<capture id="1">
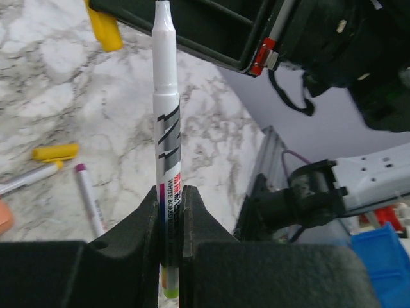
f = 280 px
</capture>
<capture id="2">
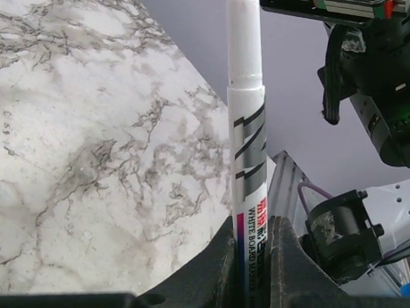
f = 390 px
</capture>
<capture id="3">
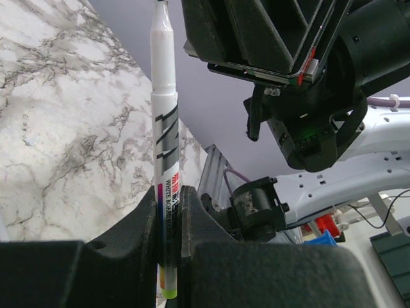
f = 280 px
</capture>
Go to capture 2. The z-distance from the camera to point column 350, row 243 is 389mm.
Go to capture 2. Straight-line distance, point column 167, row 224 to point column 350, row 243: 192mm.
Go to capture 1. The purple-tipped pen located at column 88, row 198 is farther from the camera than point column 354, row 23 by 67mm.
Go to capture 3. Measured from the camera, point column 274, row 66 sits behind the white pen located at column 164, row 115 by 37mm.
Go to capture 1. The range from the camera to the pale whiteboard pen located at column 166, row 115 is 98mm.
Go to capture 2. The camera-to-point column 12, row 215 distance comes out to 291mm.
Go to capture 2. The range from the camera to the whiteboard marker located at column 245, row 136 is 100mm.
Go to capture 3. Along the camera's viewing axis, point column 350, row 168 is 412mm out.
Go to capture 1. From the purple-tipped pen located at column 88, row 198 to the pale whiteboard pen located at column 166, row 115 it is 193mm.
